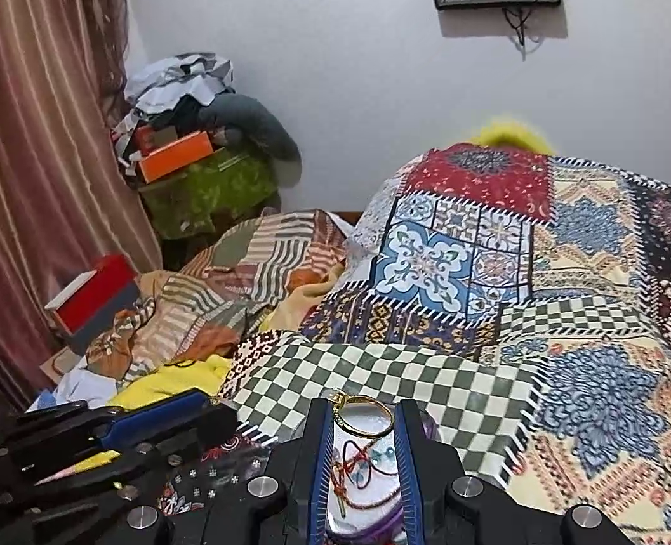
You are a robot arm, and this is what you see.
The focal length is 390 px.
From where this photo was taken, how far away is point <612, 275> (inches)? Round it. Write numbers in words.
Seventeen inches.
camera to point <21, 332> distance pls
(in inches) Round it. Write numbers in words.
Forty-seven inches.
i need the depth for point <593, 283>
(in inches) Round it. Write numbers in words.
Sixteen inches.
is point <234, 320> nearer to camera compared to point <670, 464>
No.
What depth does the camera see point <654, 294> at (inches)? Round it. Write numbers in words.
Fifteen inches.
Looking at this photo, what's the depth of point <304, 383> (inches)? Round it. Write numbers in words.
Thirteen inches.
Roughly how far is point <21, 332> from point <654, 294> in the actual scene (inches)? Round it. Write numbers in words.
Seventy-three inches.
